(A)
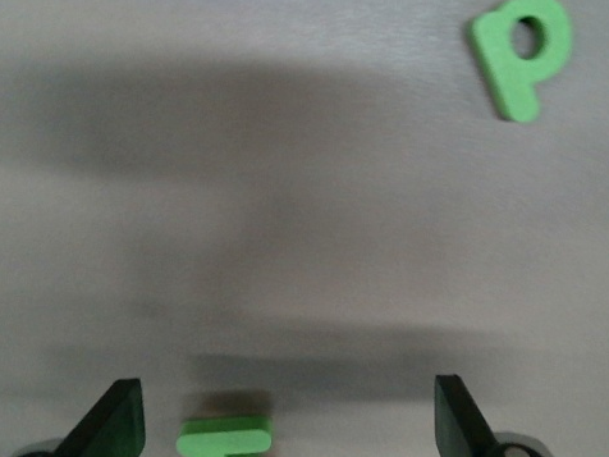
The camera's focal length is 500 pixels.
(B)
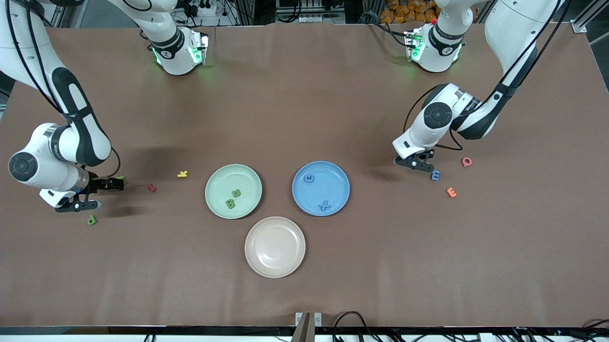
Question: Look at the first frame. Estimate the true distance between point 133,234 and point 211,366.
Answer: 5.1 centimetres.

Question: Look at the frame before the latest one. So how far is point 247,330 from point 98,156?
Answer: 7.0 centimetres.

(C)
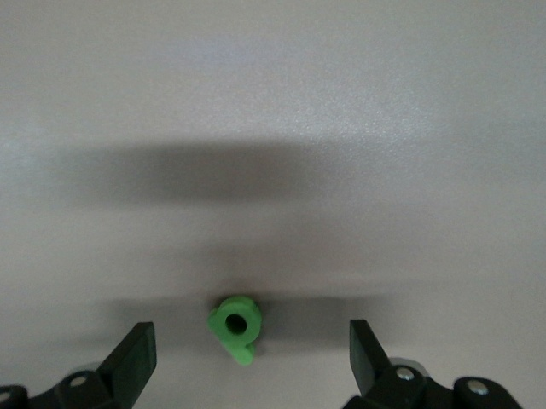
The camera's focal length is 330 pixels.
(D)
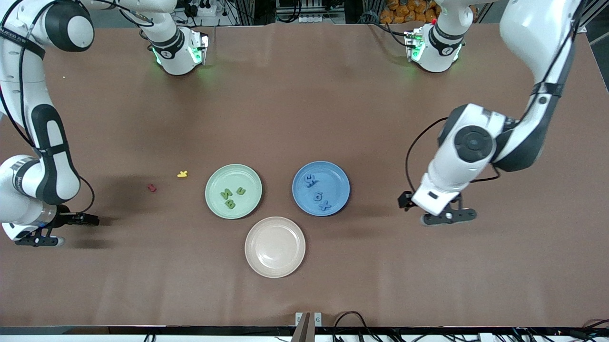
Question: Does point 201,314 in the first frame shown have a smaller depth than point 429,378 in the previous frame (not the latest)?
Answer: Nope.

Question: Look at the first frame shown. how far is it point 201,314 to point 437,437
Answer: 8.1 centimetres.

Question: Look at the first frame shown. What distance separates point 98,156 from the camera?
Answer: 14.5 centimetres.

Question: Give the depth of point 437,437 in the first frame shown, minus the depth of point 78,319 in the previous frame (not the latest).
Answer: -2.4 centimetres.

